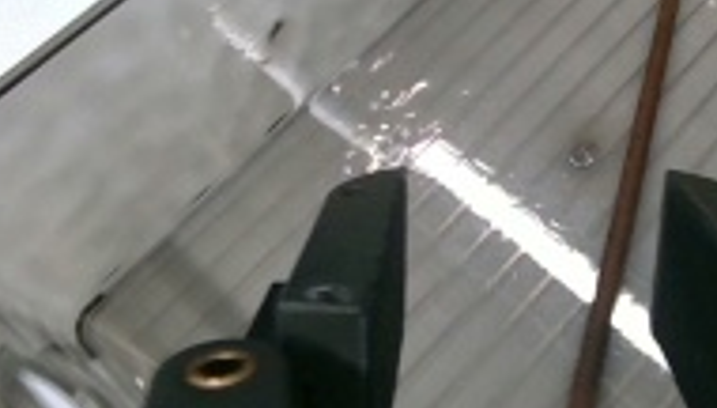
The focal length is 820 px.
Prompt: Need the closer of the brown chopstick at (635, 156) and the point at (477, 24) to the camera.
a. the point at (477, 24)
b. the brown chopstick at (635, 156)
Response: b

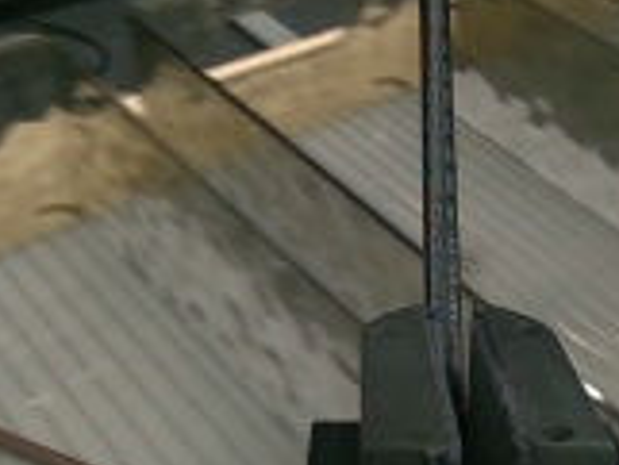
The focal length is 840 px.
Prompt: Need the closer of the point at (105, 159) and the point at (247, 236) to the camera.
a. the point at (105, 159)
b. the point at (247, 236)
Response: b

